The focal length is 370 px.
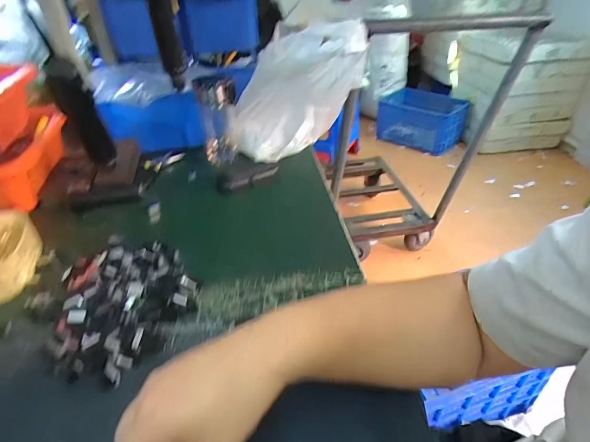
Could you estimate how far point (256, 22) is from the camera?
838mm

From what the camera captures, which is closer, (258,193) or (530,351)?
(530,351)

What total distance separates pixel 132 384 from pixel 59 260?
0.24 metres

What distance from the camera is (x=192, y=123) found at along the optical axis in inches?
28.67

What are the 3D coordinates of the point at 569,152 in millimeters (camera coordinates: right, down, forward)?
(1670, -415, 2223)

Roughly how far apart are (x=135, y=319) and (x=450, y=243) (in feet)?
5.52

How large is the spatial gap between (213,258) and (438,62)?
2.17m

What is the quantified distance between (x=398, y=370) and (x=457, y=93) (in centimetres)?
248.1

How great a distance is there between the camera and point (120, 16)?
0.77m

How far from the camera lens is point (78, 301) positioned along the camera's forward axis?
41.8 cm

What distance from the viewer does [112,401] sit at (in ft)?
1.09

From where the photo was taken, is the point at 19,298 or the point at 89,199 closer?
the point at 19,298

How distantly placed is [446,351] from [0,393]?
1.337ft

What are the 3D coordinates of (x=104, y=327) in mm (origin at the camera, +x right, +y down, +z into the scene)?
(-198, 111, 381)

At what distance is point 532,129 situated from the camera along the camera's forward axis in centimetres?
227.6

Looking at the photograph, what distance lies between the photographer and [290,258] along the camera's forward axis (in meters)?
0.81

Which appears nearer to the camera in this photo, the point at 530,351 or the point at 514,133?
the point at 530,351

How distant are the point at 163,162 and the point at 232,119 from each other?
16.3 cm

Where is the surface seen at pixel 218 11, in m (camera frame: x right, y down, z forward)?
(-0.176, -0.482, 0.839)

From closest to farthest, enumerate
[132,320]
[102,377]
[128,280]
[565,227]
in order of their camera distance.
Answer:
[565,227] → [102,377] → [132,320] → [128,280]

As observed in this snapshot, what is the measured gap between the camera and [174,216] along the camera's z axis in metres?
0.73

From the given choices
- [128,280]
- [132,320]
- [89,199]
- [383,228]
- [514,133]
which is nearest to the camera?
[132,320]

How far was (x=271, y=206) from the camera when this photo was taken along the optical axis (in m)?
0.70
